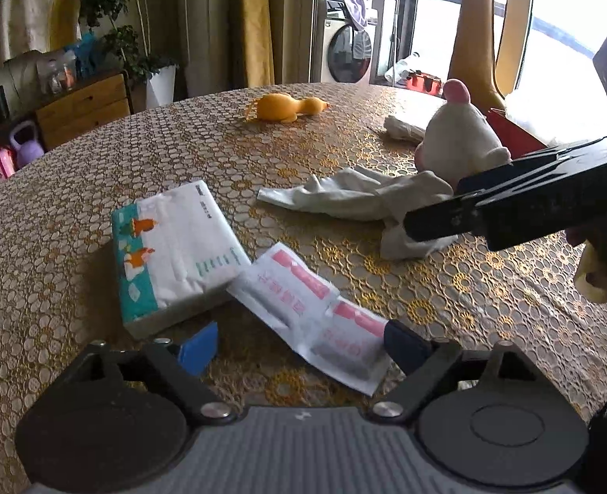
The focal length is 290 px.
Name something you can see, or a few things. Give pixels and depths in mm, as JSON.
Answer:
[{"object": "flat pink-and-white sachet strip", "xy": [305, 310], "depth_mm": 156}, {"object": "soft plastic-wrapped tissue pack", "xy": [175, 251], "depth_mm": 166}]

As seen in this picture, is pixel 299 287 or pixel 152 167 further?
pixel 152 167

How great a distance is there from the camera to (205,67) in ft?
4.47

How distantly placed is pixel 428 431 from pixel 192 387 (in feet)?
0.19

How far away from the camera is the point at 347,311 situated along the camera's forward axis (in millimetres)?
163

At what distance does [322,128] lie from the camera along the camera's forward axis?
0.37 meters

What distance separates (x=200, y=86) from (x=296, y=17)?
0.67 meters

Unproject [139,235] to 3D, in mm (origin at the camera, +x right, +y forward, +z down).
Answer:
(-110, 175, -8)

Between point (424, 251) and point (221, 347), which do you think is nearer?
point (221, 347)

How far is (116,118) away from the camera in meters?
1.18

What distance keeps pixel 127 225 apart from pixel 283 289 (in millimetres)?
124

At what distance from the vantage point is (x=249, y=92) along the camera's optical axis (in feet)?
1.65

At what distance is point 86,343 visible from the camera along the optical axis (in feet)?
0.45

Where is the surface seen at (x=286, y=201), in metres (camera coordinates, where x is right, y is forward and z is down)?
(-0.014, 0.235, -0.037)

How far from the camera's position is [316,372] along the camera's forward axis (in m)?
0.14

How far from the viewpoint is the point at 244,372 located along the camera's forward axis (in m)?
0.14

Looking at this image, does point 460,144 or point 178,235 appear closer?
point 178,235

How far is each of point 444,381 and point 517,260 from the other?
20.1 centimetres
